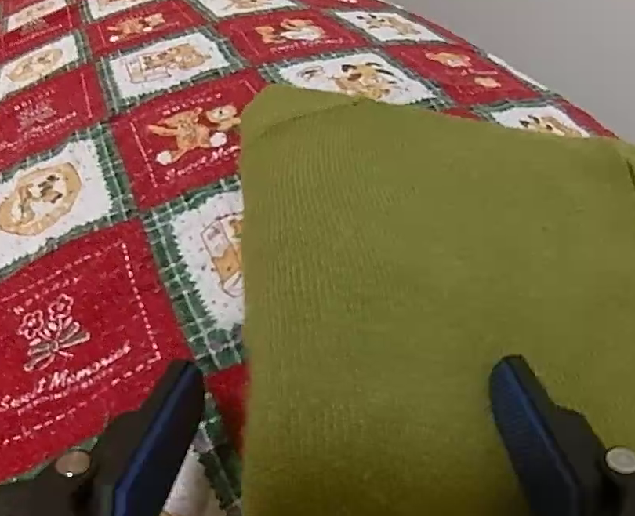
camera range to the point at [619, 69] (inches)	35
the point at [597, 204] camera distance (inches)	6
depth of the point at [88, 210] (inches)	8
spatial distance the point at [88, 210] to the point at [634, 5] (inches)	43
the point at [350, 229] distance from lens (inches)	5
closer: the point at [429, 293] or the point at [634, 5]	point at [429, 293]
the point at [578, 463] depth estimate (inches)	3
